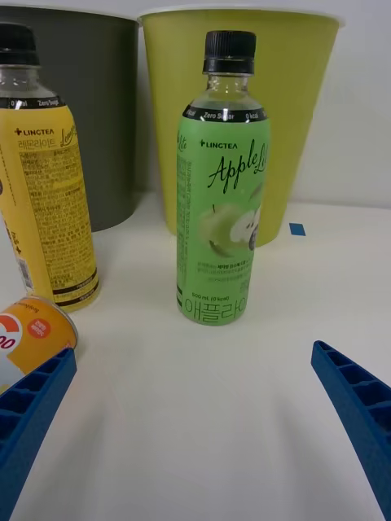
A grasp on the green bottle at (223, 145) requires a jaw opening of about 60 millimetres.
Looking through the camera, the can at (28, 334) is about 190 millimetres away.
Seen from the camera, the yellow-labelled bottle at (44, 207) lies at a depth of 225 millimetres.
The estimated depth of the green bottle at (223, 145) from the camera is 192 millimetres.
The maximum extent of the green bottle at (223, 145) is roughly 203 millimetres.
